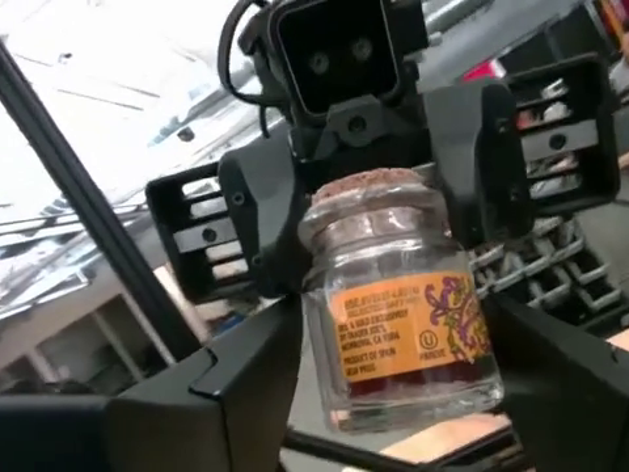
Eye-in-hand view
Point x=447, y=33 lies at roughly 441 cm from the camera.
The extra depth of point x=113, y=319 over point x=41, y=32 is 170 cm.
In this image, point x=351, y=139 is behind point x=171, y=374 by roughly 11 cm.
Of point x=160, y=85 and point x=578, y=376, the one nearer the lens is point x=578, y=376.
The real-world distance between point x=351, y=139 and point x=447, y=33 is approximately 494 cm.
